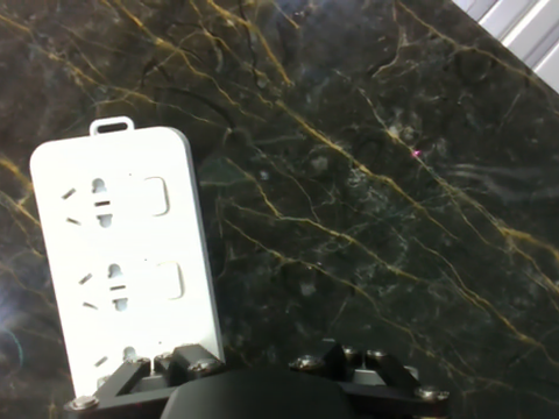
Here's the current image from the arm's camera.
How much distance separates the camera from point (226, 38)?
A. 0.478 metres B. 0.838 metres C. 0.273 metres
C.
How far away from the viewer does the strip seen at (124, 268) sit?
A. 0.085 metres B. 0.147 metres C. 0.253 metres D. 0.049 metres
C.
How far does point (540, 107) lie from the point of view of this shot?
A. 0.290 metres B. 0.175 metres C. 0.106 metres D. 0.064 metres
A.
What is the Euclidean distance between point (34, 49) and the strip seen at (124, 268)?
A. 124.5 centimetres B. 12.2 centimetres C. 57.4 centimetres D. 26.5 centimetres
B.
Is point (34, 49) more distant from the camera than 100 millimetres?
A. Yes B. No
A.
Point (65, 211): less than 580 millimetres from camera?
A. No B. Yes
B.
